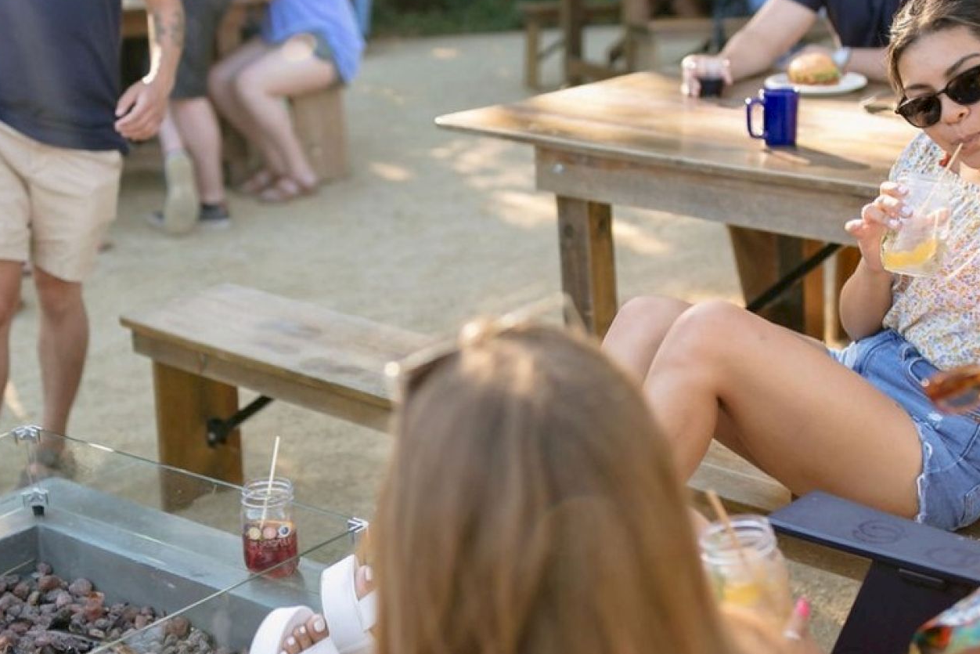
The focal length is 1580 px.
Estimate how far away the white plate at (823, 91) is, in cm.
430.5
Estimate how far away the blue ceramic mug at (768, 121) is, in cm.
373.2
